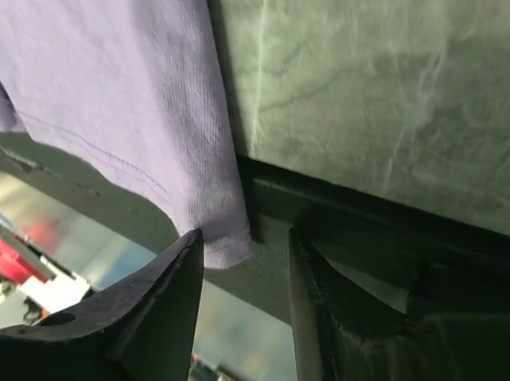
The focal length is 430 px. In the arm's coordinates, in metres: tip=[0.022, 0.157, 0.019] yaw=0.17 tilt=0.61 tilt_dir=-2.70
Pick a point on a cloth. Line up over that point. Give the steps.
Cloth: pixel (74, 29)
Going straight down, the gripper lands at: (247, 234)
Offset right in the image ≈ -0.067 m
Offset up in the image ≈ 0.051 m
Image right, in the arm's axes = (cos(yaw), sin(yaw)) = (cos(0.17), sin(0.17)) = (0.986, 0.169)
Image up, in the arm's axes = (-sin(yaw), cos(yaw)) = (-0.169, 0.986)
Move = offset right × image right + offset up × image up = -0.067 × (0.986, 0.169) + 0.051 × (-0.169, 0.986) = (-0.075, 0.039) m
New position = tip + move = (0.022, 0.157) + (-0.075, 0.039) = (-0.053, 0.196) m
Distance to move = √((-0.075)² + 0.039²) = 0.085 m
Lined up already (within 0.02 m)? 0.085 ≥ 0.02, so no
